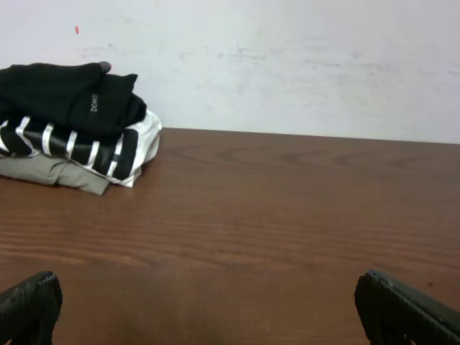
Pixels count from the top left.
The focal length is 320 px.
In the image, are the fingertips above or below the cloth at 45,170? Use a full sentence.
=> The fingertips appear below the cloth at 45,170 in the image.
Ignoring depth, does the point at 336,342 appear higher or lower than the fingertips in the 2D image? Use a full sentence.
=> In the 2D image, the point at 336,342 appears lower than the fingertips.
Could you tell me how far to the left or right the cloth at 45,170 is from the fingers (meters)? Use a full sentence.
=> To line the gripper up with the cloth at 45,170, it needs to move 0.209 meters to the left.
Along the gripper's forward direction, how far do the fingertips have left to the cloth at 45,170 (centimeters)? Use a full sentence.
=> In the pointing direction, the distance still to close between the jaws and the cloth at 45,170 is 28.9 centimeters.
